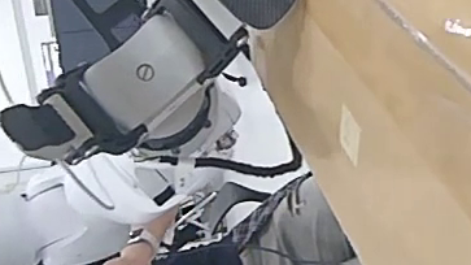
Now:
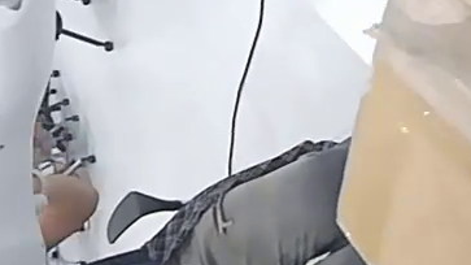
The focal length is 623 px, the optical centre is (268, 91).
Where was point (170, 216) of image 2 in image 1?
[257, 205]
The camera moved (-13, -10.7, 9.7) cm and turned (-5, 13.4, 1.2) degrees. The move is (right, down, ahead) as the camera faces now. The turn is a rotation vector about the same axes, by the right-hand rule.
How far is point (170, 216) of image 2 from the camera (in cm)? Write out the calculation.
Match in image 1: (257, 205)
Lens distortion: small
Corrected for the turn = (257, 205) rotated by (5, -13.4, -1.2) degrees = (111, 154)
Parallax in y = 154 - 216 = -62 px
Pixels from centre = 154 - 91 = 63 px
Depth = (focal length * move down - pixels from centre * move ahead) / parallax = (623 * (-10.7) - 63 * 9.7) / (-62) = (-6666.1 - 611.1) / (-62) = -7277.2 / (-62) = 117.4 cm
